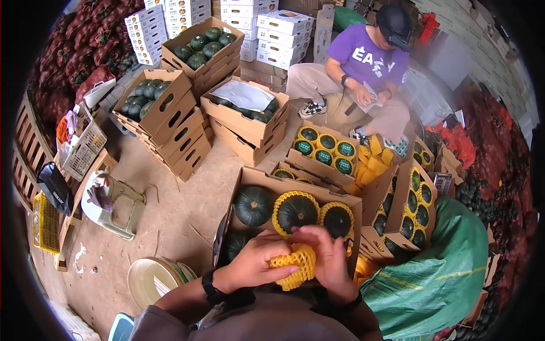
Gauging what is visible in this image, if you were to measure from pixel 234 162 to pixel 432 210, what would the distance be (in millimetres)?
1028

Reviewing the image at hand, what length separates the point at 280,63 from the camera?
3.332ft

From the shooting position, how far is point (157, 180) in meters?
0.809

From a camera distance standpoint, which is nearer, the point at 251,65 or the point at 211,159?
the point at 211,159

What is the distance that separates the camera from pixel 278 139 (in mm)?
963

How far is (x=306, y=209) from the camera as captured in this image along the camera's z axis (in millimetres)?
428

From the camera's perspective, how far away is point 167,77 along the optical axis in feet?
1.734

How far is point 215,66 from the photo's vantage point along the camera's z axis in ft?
2.195

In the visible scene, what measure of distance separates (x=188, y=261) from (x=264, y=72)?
4.221ft

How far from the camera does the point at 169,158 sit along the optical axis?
657mm

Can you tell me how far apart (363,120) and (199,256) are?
132.0cm

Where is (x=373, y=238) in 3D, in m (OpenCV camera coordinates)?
(0.368, 0.276, 0.563)

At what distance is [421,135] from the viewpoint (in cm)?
122.2

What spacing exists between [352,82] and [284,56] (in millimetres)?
521

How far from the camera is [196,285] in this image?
0.738ft

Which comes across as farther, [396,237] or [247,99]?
[247,99]

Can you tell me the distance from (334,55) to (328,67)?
82 mm

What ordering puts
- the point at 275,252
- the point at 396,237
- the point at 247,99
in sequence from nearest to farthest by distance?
the point at 275,252 < the point at 396,237 < the point at 247,99

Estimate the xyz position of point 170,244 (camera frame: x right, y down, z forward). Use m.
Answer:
(-0.515, 0.367, 0.663)

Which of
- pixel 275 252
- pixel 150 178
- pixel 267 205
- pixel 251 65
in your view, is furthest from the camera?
pixel 251 65

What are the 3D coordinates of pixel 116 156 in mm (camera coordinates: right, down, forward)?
(-1107, -74, 805)

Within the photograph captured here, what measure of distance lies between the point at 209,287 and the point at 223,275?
0.116 ft
